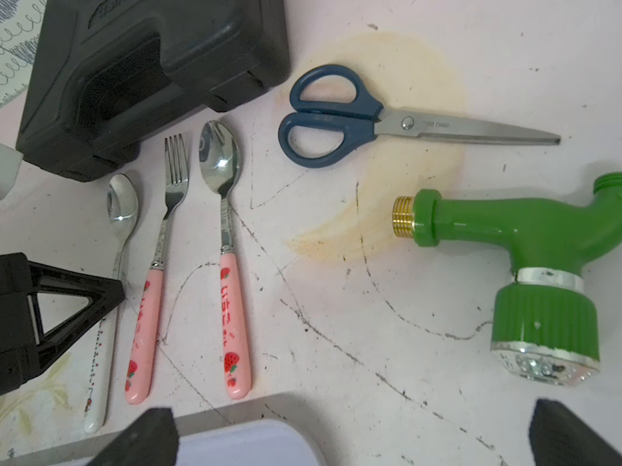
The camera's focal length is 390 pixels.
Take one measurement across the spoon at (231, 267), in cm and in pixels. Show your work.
True size: about 17.3 cm
Opposite edges: (214, 121), (247, 393)
Apparent size = sqrt((247 - 214)^2 + (393 - 121)^2) = 274 px
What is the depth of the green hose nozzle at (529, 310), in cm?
14.9
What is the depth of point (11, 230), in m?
0.403
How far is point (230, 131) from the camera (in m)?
0.300
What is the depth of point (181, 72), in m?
0.260
